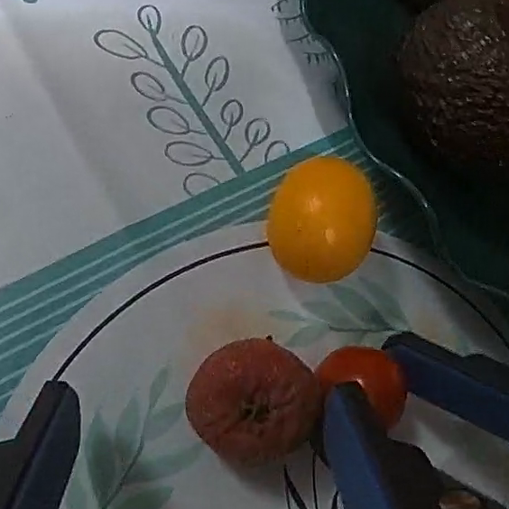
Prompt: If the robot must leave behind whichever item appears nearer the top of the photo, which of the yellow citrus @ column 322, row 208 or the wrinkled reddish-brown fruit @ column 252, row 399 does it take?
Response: The wrinkled reddish-brown fruit

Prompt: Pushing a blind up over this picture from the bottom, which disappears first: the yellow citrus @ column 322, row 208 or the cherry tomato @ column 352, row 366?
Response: The cherry tomato

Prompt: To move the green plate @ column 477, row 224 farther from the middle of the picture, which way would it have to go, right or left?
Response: Right

